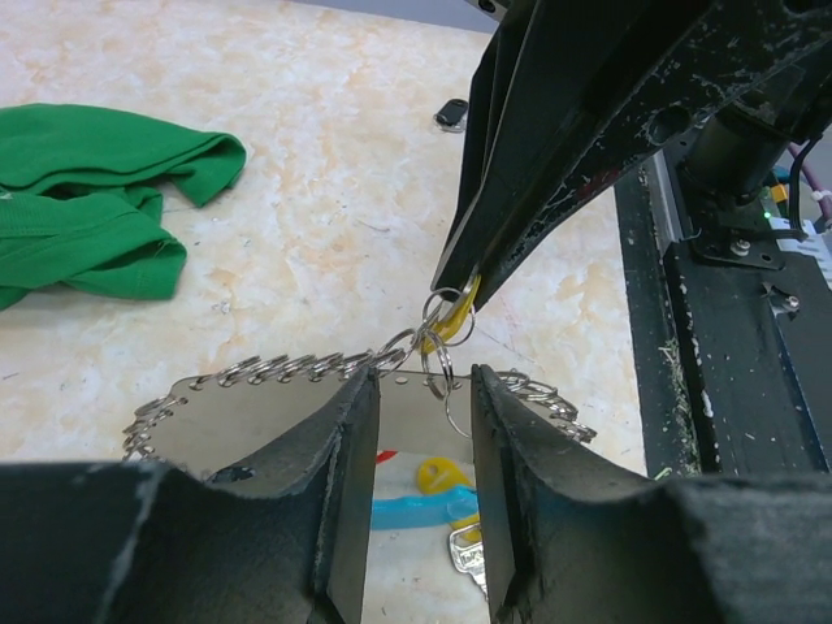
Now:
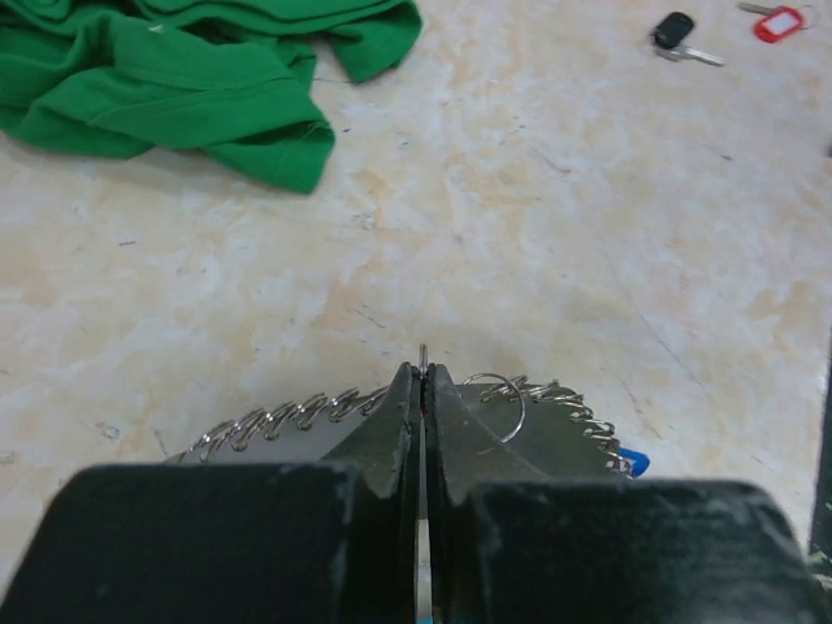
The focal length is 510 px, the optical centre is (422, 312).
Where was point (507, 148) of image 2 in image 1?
[335, 225]
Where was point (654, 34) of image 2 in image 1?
[438, 118]
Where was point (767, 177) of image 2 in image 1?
hidden
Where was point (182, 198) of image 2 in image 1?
[58, 328]
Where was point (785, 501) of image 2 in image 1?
[620, 431]
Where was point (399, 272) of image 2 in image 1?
[258, 339]
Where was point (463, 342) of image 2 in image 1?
hidden
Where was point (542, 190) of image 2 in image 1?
[369, 249]
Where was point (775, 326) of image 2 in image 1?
[580, 302]
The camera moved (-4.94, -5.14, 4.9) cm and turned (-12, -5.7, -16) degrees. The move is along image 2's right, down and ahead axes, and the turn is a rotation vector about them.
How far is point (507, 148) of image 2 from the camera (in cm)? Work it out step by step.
Same point in image 1: (335, 225)
Lens distortion: small
With the camera's turn undone = (335, 225) rotated by (12, 5.7, 16) degrees = (426, 97)
Shift in x = 426 - 507 = -81 px
Pixels from centre = 426 - 422 = 4 px
Depth = (focal length · move right - pixels from centre · move ahead) / shift = (510 · (-4.94) - 4 · 4.9) / (-81) = (-2519.4 - 19.6) / (-81) = -2539 / (-81) = 31.3 cm
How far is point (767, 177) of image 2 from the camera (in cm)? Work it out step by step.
Same point in image 1: hidden, so can't triangulate
Estimated depth ≈ 33.2 cm
